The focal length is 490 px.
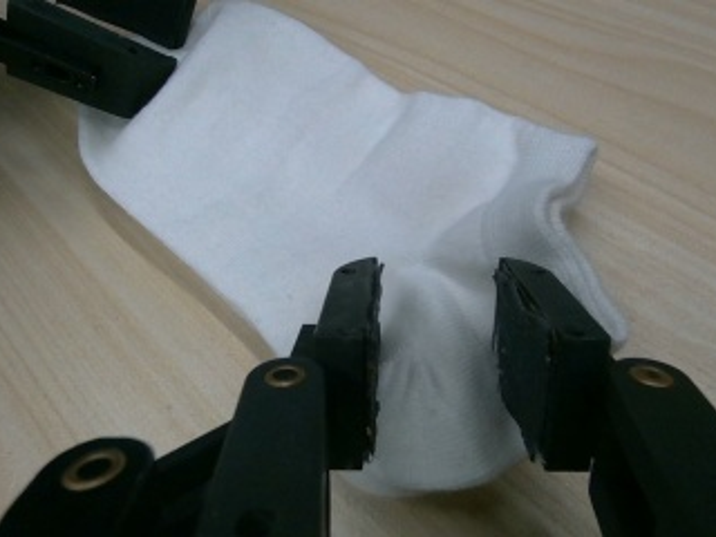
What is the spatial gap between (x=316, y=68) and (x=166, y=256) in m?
0.071

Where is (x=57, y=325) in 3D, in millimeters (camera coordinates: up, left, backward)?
(-16, 83, -141)

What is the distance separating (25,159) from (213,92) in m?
0.079

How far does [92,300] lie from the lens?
14.2cm

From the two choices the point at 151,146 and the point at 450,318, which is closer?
the point at 450,318

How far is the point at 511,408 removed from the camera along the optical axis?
8.2 cm

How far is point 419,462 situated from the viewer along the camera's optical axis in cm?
8.5

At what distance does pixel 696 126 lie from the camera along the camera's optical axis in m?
0.128

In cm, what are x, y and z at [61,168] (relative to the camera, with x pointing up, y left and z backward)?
(3.4, 10.0, -17.2)

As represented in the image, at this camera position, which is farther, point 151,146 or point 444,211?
point 151,146

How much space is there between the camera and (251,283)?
11.3 centimetres

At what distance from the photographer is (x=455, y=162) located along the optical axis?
113 millimetres

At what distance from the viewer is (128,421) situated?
123 millimetres

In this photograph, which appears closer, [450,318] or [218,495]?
[218,495]

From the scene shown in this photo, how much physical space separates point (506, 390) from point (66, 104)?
0.625 ft

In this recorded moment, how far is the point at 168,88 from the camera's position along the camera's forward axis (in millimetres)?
152

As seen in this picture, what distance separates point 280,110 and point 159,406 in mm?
86

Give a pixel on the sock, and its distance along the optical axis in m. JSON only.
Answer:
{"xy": [314, 168], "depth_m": 0.129}
